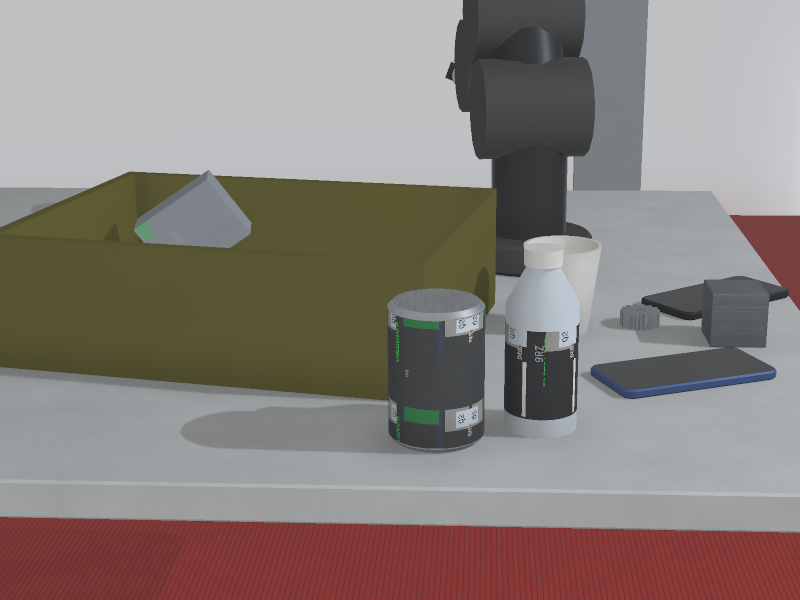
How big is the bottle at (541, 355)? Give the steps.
Real size: about 15.0 cm
Opposite edges: (540, 437), (543, 243)
Size in the image = sqrt((543 - 540)^2 + (437 - 243)^2) = 194 px
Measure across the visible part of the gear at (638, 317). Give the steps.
Real size: about 3.7 cm
Opposite edges: (620, 317), (659, 317)
Size in the image = 659 - 620 = 39 px
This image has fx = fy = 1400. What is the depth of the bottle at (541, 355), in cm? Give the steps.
Depth = focal length * real size / size in the image = 1400 * 15.0 / 194 = 108.2 cm
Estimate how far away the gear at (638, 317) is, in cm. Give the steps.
Depth = focal length * real size / size in the image = 1400 * 3.7 / 39 = 132.8 cm
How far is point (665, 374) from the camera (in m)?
1.194
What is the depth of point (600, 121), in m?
3.494
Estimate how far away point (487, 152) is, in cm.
151.6
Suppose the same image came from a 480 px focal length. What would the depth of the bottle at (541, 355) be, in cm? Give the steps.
Depth = focal length * real size / size in the image = 480 * 15.0 / 194 = 37.1 cm
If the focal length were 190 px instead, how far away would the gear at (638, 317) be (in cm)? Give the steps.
Depth = focal length * real size / size in the image = 190 * 3.7 / 39 = 18.0 cm
